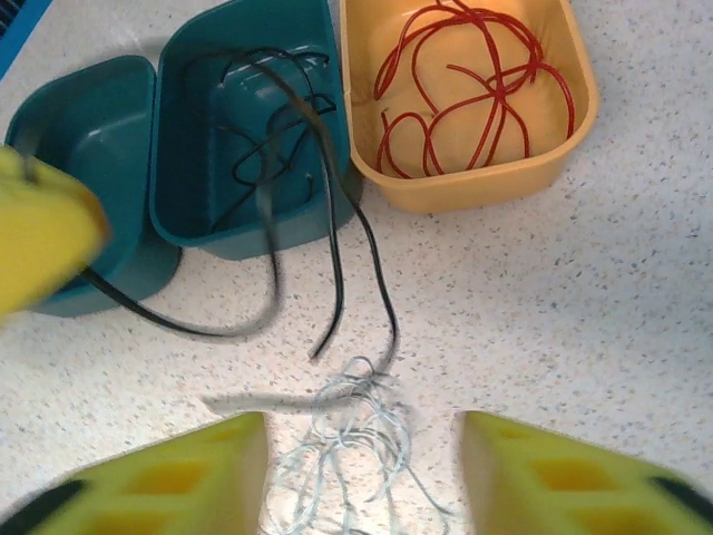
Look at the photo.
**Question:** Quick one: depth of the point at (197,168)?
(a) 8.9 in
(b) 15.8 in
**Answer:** b

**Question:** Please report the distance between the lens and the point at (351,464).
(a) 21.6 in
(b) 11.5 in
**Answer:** b

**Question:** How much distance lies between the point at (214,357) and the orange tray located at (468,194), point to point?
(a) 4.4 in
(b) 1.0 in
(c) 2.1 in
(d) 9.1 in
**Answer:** d

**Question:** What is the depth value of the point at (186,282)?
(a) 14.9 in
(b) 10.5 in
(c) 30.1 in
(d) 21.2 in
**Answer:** a

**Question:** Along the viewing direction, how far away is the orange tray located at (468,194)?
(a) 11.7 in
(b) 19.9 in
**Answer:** a

